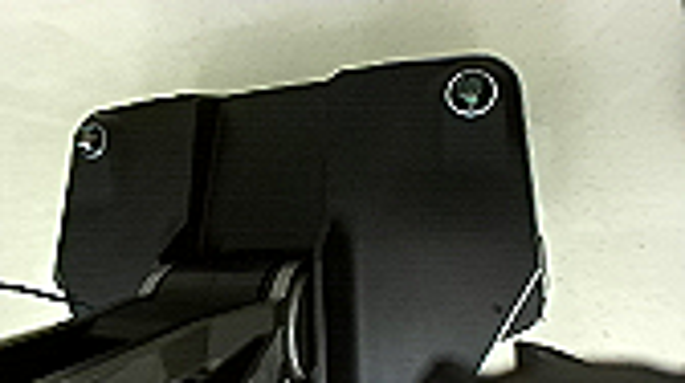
Does the camera see the spot at pixel x=393, y=144 from a shorter distance than the spot at pixel x=197, y=144? Write 1 for yes and 0 for no.

1

Give the range difference of the spot at pixel x=621, y=173 relative to the spot at pixel x=340, y=181. (Unit: cm)

17.1 centimeters

What's the range from the camera to the spot at pixel x=116, y=266 (cm)?

50.2 centimeters

What is the true 3D distance from the spot at pixel x=79, y=59 to the spot at pixel x=393, y=144 (cm)?

93.5 centimeters

how far away is the spot at pixel x=324, y=336 from the spot at pixel x=197, y=144
(Unit: cm)

31.0 centimeters

How far is the spot at pixel x=79, y=59 from me, looking through this camera (cm)?

93.9 centimeters

How much is the distance from the spot at pixel x=621, y=173 to the spot at pixel x=116, y=266 (cm)?

78.1 centimeters

the depth at the spot at pixel x=324, y=336 (cm)?

37.3 centimeters

